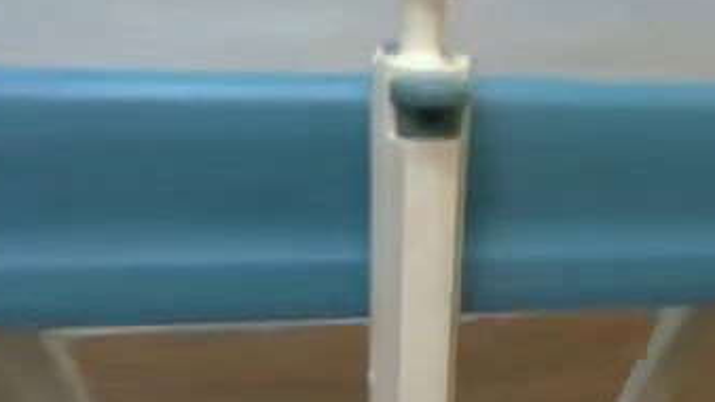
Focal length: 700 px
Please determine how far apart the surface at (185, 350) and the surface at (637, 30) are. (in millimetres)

About 418 millimetres.

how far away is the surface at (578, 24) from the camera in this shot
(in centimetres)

About 50.1 centimetres.

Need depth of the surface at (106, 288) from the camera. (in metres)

About 0.195 metres.

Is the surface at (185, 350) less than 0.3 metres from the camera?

No.

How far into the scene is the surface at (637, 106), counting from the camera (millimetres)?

About 186 millimetres.

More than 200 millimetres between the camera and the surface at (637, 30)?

Yes.

